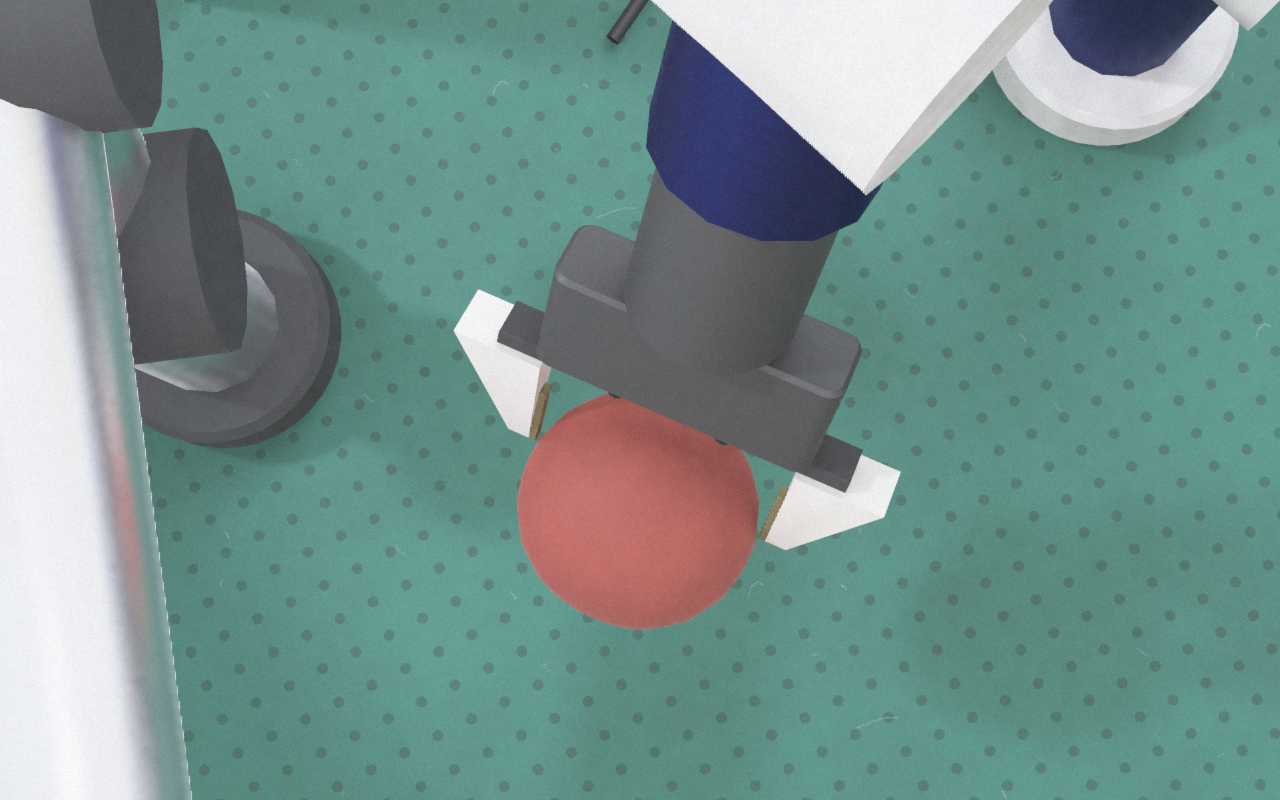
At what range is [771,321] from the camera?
45.7cm

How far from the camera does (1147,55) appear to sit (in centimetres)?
70.8

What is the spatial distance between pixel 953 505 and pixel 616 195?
0.647 ft

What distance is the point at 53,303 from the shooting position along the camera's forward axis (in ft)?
1.62

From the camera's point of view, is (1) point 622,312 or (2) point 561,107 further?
(2) point 561,107

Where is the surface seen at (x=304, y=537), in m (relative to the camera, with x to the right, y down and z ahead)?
(-0.143, 0.059, 0.756)

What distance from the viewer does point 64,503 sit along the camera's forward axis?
1.641 feet

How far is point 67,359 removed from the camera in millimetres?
497

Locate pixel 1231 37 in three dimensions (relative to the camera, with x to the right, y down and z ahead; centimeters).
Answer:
(24.7, -15.1, 73.9)

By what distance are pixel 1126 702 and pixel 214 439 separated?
396mm

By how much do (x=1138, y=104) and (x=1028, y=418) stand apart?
5.46 inches

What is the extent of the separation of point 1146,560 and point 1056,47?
0.22 meters

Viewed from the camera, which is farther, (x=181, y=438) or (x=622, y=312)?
(x=181, y=438)

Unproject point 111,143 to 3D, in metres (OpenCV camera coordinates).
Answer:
(-0.159, -0.077, 0.531)

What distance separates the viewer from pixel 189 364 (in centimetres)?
66.0

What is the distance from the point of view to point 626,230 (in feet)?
2.52

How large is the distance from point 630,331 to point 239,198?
1.110ft

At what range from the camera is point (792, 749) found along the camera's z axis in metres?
0.74

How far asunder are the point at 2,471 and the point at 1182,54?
49.9 cm

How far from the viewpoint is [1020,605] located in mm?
748

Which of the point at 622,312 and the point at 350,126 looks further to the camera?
the point at 350,126
